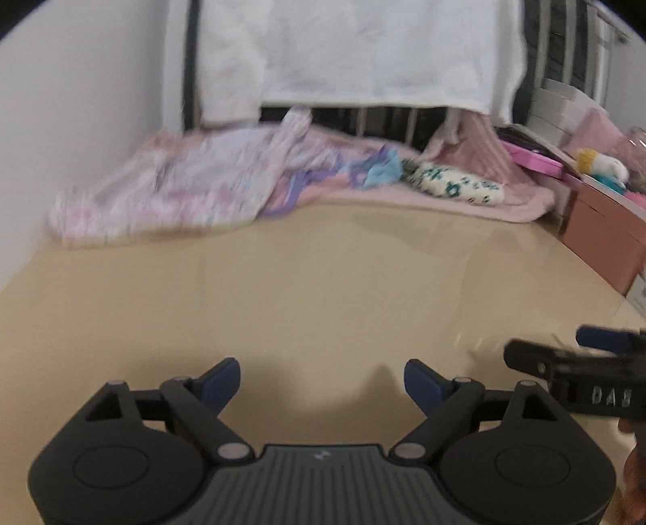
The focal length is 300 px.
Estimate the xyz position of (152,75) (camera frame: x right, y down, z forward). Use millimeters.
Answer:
(-413, -521, 489)

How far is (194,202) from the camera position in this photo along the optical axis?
1.050 feet

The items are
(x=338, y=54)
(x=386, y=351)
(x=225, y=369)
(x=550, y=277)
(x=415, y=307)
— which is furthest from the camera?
(x=338, y=54)

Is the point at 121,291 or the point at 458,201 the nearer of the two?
the point at 121,291

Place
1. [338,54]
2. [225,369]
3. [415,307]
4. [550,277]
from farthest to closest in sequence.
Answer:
[338,54], [550,277], [415,307], [225,369]

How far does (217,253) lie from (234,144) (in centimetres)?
21.4

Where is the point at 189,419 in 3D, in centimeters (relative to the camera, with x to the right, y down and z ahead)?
(-3.5, 3.4, 6.8)

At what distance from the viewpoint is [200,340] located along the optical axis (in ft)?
0.588

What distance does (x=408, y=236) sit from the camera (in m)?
0.337

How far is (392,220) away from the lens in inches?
14.62

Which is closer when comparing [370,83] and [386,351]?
[386,351]

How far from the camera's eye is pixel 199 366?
6.40 inches

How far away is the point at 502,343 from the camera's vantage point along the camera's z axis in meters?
0.201

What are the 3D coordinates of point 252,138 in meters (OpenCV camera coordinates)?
(-0.102, -0.221, 0.384)

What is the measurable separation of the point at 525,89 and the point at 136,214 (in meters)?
0.936

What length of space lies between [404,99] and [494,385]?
23.23 inches

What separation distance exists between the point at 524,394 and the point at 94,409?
132mm

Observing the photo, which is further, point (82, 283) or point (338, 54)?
point (338, 54)

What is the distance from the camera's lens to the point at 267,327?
19.6cm

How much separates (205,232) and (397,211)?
0.254 m

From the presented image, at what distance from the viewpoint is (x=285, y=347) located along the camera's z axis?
184 millimetres

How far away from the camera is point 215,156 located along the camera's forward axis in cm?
37.8

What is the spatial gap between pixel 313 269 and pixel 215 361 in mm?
121
